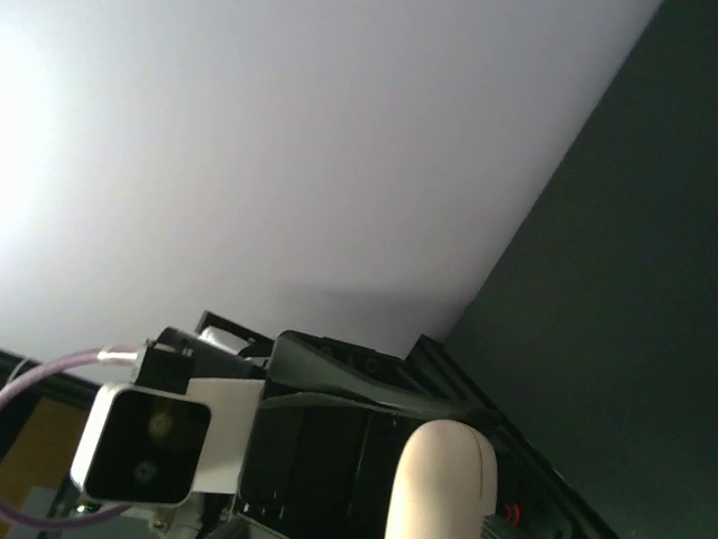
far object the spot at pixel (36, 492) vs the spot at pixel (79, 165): the spot at pixel (36, 492)
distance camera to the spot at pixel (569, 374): 53 centimeters
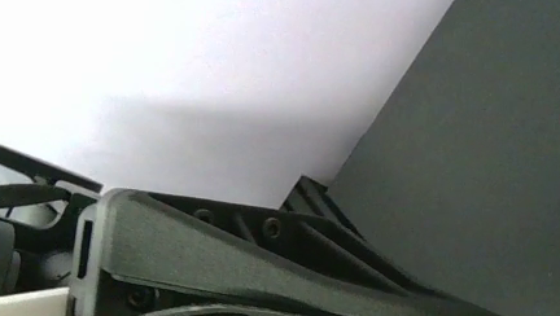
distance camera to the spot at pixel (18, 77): 63 centimeters
